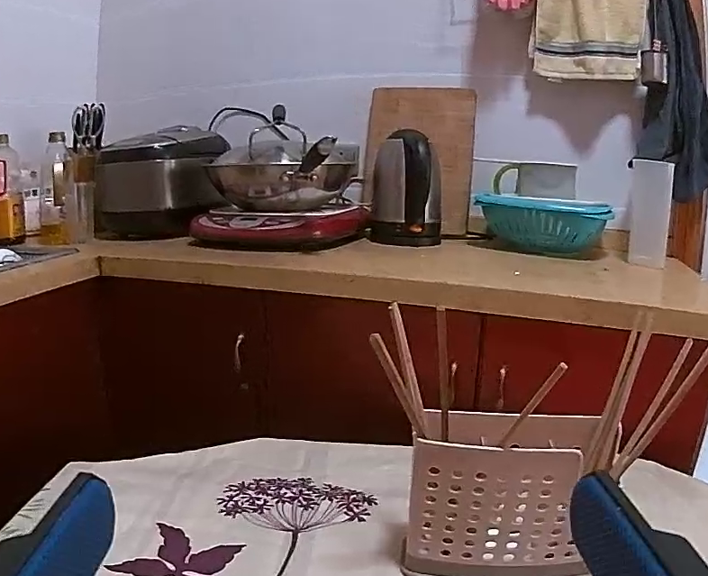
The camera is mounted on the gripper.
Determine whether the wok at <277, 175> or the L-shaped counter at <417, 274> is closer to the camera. the L-shaped counter
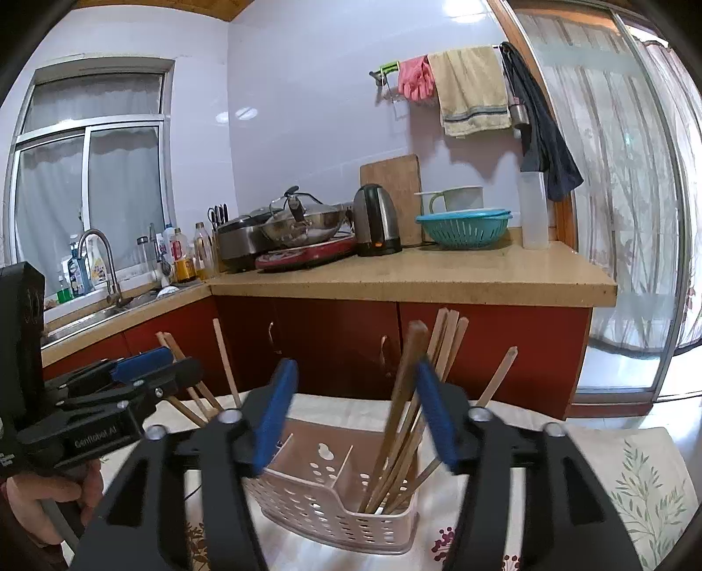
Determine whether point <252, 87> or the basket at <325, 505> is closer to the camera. the basket at <325, 505>
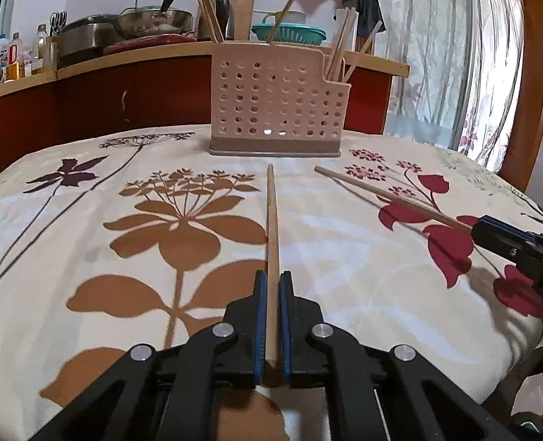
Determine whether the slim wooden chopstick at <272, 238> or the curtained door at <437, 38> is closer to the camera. the slim wooden chopstick
